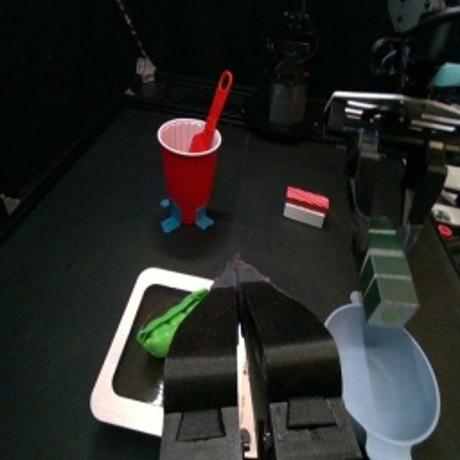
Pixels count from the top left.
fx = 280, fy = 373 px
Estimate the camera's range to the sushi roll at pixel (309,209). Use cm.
50.5 cm from the camera.
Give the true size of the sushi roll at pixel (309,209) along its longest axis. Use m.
My estimate is 0.071 m.
